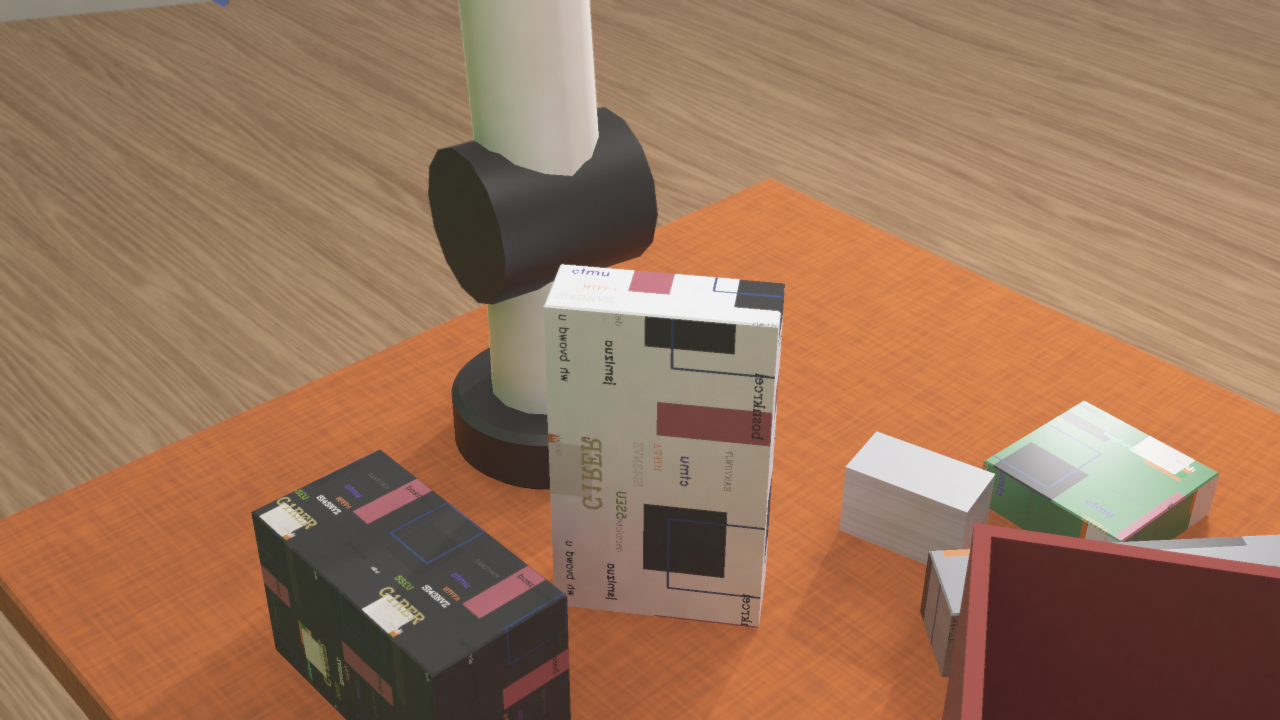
The block at column 913, row 498 sits 0.71m from the camera.
Given the box at column 408, row 603 and the point at column 10, row 433, the farther one from the lens is the point at column 10, row 433.
The distance between the lens and the point at column 726, row 550 is 0.67m.
Comparing how far the point at column 500, row 310 and the point at column 178, row 247 are from the camera, the farther is the point at column 178, row 247.
As the crow flies, the point at column 546, row 61 to the box at column 408, row 603 is 0.25m.
Checking the point at column 1026, row 532 against the point at column 546, row 61, the one with less depth is the point at column 1026, row 532.
The range from the camera to the point at column 887, row 463 is 0.73m.
